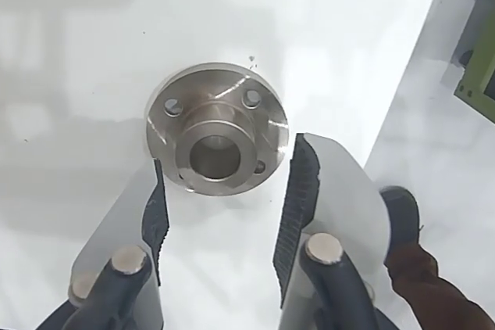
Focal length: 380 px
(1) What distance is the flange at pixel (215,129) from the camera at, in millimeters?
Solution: Close to 130 millimeters.
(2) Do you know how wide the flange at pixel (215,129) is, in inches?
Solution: I'd put it at 2 inches.
